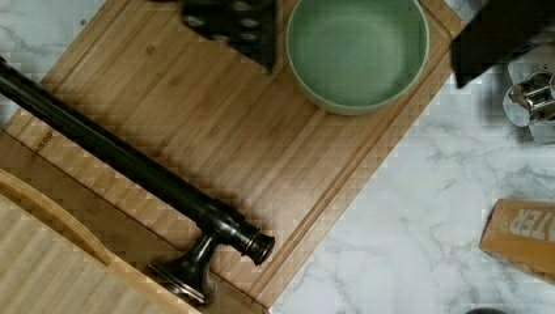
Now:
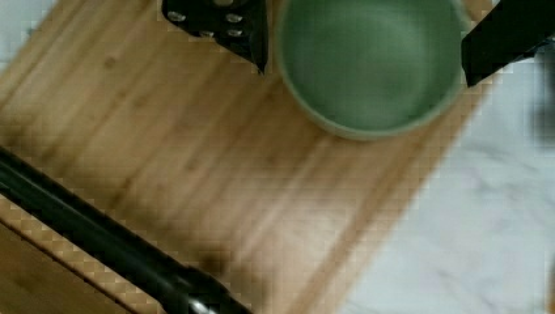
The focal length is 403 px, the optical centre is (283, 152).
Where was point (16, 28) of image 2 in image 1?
[70, 19]
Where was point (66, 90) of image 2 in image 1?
[115, 70]
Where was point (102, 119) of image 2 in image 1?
[144, 93]
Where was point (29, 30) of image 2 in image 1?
[82, 21]
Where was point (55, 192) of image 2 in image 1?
[119, 143]
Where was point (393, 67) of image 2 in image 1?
[372, 59]
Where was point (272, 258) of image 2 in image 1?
[275, 204]
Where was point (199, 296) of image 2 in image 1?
[224, 218]
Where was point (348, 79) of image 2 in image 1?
[337, 67]
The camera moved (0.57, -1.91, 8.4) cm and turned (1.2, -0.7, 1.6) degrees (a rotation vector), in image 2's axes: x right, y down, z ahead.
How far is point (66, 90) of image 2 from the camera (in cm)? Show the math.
Same point in image 1: (115, 70)
Lens distortion: small
With the camera's turn undone = (115, 70) rotated by (-1.2, 0.7, -1.6) degrees = (119, 84)
Parallax in x = 119 - 66 = 53 px
Pixels from centre = 119 - 283 = -164 px
Depth = (focal length × move right - pixels from centre × move ahead) / parallax = (403 × 0.57 - (-164) × 8.4) / 53 = (229.71 - (-1377.6)) / 53 = 1607.31 / 53 = 30.3 cm
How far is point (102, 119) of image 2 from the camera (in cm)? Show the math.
Same point in image 1: (144, 93)
Lens distortion: small
With the camera's turn undone = (144, 93) rotated by (-1.2, 0.7, -1.6) degrees = (148, 106)
Parallax in x = 148 - 102 = 46 px
Pixels from centre = 148 - 283 = -135 px
Depth = (focal length × move right - pixels from centre × move ahead) / parallax = (403 × 0.57 - (-135) × 8.4) / 46 = (229.71 - (-1134)) / 46 = 1363.71 / 46 = 29.6 cm
